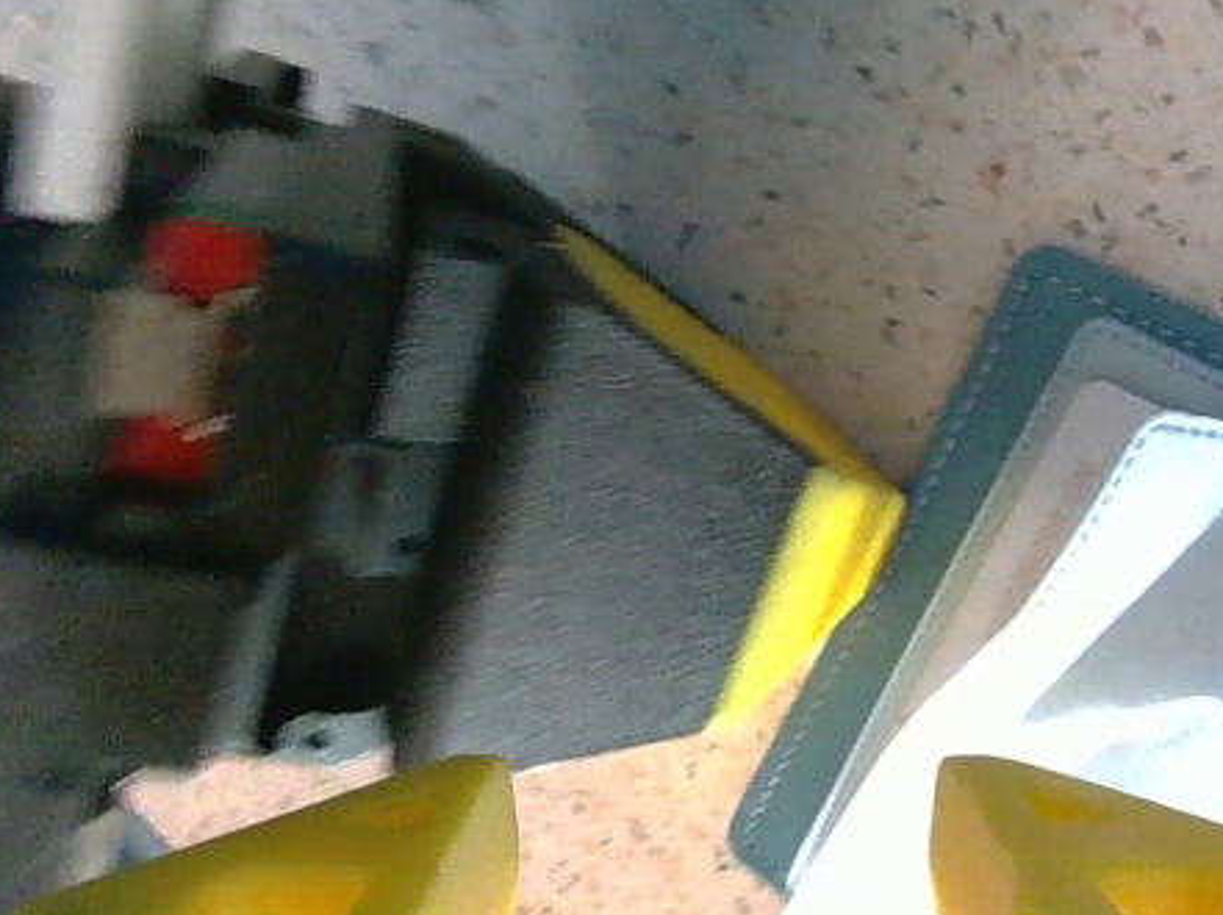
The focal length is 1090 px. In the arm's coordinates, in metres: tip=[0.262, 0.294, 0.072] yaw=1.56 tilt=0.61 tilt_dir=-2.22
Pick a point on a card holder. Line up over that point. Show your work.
Card holder: at (994, 422)
Where the gripper would land: (953, 604)
Error right in the image ≈ 0.006 m
Error up in the image ≈ 0.026 m
Image right, in the arm's axes = (cos(yaw), sin(yaw)) = (cos(1.56), sin(1.56)) = (0.011, 1.000)
Image up, in the arm's axes = (-sin(yaw), cos(yaw)) = (-1.000, 0.011)
Move = error right × image right + error up × image up = 0.006 × (0.011, 1.000) + 0.026 × (-1.000, 0.011) = (-0.026, 0.006) m
New position = tip + move = (0.262, 0.294) + (-0.026, 0.006) = (0.236, 0.300) m
Length of the move = √((-0.026)² + 0.006²) = 0.027 m
Lined up already (within 0.02 m)? 0.027 ≥ 0.02, so no
